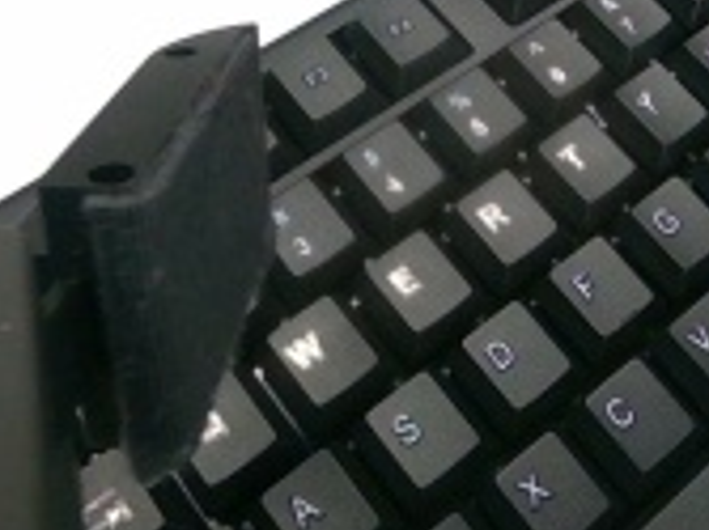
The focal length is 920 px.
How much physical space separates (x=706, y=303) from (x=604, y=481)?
34 millimetres

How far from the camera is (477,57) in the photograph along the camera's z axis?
169 millimetres

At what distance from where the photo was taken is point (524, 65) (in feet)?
0.540

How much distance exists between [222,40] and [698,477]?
0.096 metres

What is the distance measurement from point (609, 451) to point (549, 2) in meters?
0.087

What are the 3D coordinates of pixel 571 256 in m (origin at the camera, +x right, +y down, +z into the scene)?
(0.037, -0.002, 0.155)

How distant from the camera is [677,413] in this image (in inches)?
5.61

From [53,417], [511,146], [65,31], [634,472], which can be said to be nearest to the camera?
[53,417]

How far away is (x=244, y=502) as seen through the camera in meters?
0.142

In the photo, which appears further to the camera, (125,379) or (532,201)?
(532,201)

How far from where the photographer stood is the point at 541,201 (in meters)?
0.159

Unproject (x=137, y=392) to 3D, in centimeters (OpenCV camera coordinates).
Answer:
(-1.9, 1.1, 8.6)

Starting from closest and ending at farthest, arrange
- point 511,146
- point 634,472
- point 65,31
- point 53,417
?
point 53,417
point 634,472
point 511,146
point 65,31

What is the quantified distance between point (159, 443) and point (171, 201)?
0.023m

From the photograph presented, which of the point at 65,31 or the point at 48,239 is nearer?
the point at 48,239

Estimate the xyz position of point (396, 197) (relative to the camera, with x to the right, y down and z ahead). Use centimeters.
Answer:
(0.7, -1.2, 15.5)

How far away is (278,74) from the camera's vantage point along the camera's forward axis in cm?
16.4

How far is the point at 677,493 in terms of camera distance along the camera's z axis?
0.142 m

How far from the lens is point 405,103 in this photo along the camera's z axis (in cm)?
16.5

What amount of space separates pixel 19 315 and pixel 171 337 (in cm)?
1.6

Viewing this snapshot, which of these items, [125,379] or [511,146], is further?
[511,146]

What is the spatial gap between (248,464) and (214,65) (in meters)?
0.064

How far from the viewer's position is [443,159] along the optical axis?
0.161m
